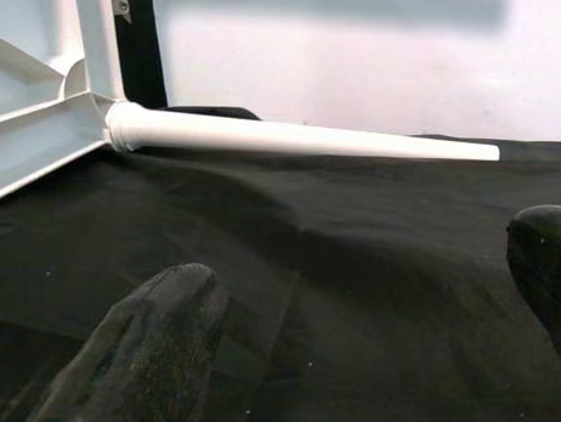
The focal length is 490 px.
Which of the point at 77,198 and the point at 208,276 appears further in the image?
the point at 77,198

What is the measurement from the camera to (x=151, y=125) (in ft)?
1.615

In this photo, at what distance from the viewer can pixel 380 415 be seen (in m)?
0.208

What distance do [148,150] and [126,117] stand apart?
0.038m

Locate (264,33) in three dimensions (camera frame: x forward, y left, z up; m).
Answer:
(0.591, 0.019, 0.213)

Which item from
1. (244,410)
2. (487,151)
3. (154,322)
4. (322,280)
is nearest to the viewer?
(154,322)

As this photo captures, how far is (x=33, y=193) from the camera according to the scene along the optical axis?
39.8 cm

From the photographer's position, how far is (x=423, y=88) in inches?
24.01

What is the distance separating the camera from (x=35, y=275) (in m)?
0.296

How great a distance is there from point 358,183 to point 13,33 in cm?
28.3

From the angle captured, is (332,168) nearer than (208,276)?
No

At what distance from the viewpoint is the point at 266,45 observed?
1.958ft

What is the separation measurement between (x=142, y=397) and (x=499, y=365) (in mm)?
215

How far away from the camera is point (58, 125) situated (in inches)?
16.21

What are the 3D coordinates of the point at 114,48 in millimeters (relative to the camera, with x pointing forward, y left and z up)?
(465, 152, 151)

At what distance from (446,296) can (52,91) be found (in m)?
0.331

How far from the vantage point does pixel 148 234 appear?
0.352 metres

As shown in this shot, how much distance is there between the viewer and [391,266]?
313 mm

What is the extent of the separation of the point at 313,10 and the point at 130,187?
314 millimetres

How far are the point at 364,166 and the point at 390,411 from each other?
29.6 centimetres

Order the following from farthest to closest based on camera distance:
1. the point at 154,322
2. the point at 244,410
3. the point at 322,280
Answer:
the point at 322,280 > the point at 244,410 > the point at 154,322

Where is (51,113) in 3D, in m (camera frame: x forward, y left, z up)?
(0.401, 0.179, 0.077)
